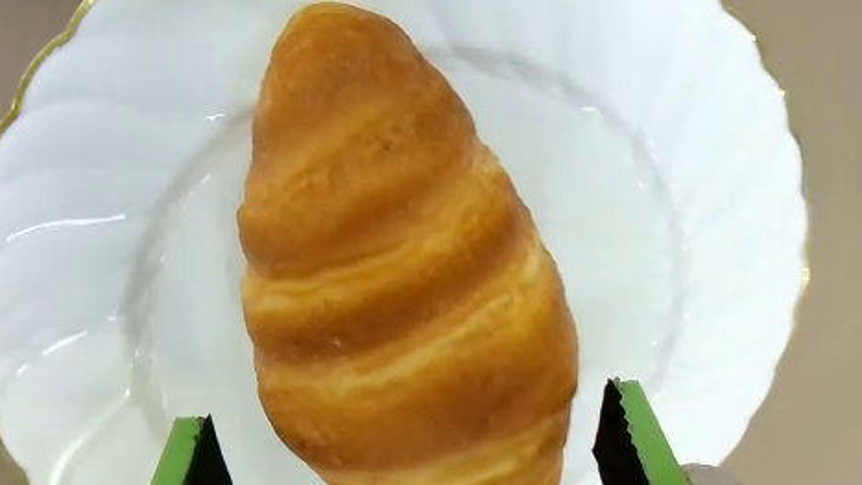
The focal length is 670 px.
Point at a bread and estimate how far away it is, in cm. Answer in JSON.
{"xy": [399, 279], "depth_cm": 11.8}
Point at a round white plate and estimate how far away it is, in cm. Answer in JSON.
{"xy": [685, 111], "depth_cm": 14.7}
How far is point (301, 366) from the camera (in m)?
0.12
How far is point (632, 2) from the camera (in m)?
0.14
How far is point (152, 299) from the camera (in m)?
0.15
